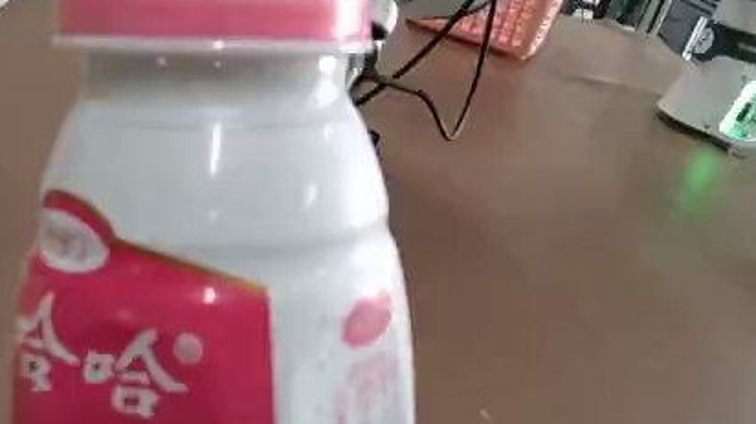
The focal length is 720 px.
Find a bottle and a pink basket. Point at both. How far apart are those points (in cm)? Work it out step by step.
Bottle: pixel (215, 351), depth ~ 7.8 cm
Pink basket: pixel (533, 0), depth ~ 114.1 cm
Offset across the image ~ 55.5 cm
Depth offset = 114.1 - 7.8 = 106.3 cm
Straight-line distance = sqrt(offset across the image**2 + depth offset**2) = sqrt(55.5**2 + 106.3**2) = 119.9 cm
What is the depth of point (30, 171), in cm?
55.7
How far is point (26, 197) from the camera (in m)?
0.525
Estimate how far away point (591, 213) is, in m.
0.701
